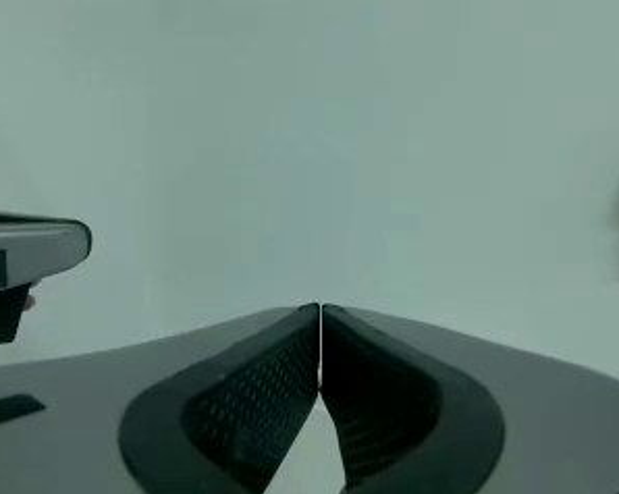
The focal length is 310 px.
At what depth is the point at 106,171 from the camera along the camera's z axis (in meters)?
0.614

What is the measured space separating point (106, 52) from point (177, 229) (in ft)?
1.438

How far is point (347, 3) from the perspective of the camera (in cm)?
44.9

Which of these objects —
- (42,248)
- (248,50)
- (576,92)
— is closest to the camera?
(42,248)

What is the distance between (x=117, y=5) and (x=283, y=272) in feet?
2.318

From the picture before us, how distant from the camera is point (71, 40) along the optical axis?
44.7 cm

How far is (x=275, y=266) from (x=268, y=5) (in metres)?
0.544

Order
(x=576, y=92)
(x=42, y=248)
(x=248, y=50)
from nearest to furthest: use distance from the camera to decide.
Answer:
(x=42, y=248) → (x=576, y=92) → (x=248, y=50)

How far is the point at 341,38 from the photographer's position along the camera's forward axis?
0.476 m

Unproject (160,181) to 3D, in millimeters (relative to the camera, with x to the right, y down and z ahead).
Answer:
(-366, -146, 724)

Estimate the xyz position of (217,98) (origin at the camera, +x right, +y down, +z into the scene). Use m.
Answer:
(-0.204, -0.308, 0.605)

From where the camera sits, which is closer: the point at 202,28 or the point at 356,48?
the point at 356,48

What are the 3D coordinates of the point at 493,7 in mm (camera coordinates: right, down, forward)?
(309, -377, 366)

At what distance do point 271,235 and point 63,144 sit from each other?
456 millimetres

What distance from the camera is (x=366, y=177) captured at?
0.542m

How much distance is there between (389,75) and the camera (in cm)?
47.0

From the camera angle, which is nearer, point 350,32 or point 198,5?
point 350,32

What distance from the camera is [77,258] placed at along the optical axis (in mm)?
152

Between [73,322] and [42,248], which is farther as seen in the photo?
[73,322]

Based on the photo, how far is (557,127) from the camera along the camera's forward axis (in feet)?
1.302

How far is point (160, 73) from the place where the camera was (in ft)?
2.110

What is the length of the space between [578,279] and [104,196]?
94.2 cm

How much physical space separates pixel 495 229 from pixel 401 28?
38.6cm
